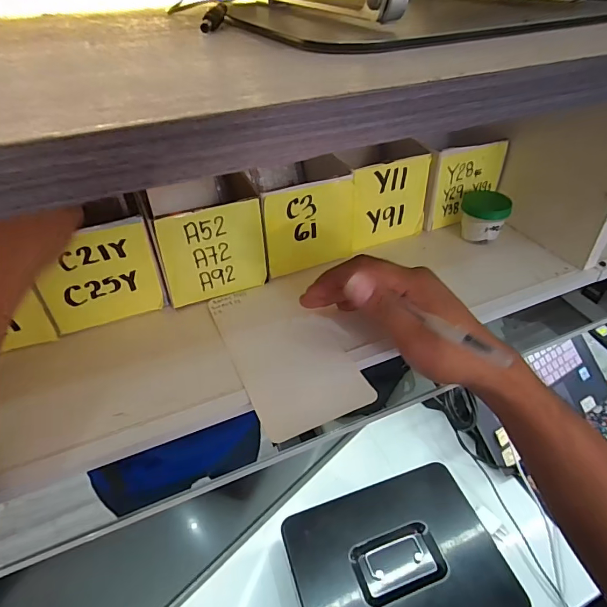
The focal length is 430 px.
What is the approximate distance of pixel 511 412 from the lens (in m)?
0.314

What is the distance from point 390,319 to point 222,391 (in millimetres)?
139

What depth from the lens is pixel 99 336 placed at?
37.9 cm

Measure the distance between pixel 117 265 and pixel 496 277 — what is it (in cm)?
37.1

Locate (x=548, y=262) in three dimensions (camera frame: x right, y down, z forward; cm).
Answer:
(25.4, -4.3, 43.7)

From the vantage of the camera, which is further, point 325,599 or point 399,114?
point 325,599

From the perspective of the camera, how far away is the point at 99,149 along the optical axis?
0.383 feet

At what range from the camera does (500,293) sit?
42.8 centimetres

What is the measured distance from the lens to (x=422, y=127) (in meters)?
0.151

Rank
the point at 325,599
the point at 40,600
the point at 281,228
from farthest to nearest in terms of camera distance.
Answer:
the point at 40,600, the point at 325,599, the point at 281,228

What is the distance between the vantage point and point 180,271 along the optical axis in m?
0.380

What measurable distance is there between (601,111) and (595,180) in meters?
0.060

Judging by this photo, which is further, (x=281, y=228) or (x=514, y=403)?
(x=281, y=228)

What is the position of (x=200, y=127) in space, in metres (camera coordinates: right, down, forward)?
(-0.029, -0.051, 0.123)

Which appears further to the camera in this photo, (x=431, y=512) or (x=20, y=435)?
(x=431, y=512)

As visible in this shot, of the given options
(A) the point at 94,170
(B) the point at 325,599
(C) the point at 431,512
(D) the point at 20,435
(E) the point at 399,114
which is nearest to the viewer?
(A) the point at 94,170

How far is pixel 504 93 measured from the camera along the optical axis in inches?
6.17

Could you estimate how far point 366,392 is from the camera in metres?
0.316

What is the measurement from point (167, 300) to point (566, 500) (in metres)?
0.364

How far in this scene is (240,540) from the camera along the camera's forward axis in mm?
754

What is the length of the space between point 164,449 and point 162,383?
48.1 cm

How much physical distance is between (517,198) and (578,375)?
625mm

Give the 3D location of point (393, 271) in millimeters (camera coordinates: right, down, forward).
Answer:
(67, -24, 317)
